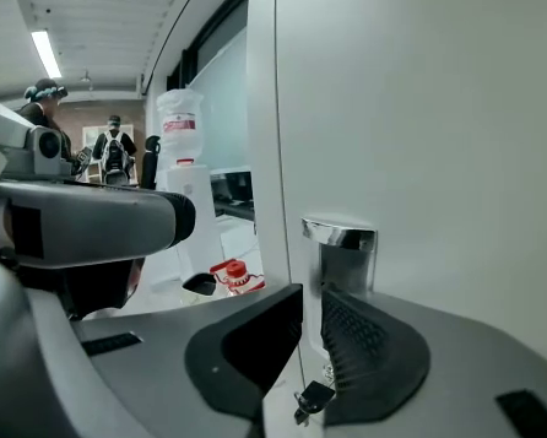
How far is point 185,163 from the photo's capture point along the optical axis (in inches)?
42.94

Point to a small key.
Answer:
(309, 399)

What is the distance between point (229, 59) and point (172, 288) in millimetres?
1931

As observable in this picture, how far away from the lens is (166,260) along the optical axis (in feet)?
4.411

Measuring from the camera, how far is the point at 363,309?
7.2 centimetres

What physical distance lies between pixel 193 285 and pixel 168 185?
1.868 ft

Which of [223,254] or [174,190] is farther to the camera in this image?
[223,254]

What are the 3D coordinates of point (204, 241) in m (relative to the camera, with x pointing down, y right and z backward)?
(0.146, -0.447, -1.201)

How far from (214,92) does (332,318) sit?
2121 millimetres

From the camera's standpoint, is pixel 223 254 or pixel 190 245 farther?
pixel 223 254

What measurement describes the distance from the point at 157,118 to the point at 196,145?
8.440 ft

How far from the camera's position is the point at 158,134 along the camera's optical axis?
285.0 cm

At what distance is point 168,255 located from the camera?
1.344 metres

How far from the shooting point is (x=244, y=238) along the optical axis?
53.51 inches

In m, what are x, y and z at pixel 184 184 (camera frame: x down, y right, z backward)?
(-0.191, -0.532, -1.066)

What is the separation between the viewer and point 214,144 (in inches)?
71.58

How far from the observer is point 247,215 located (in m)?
1.645

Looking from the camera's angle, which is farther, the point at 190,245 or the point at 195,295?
the point at 190,245
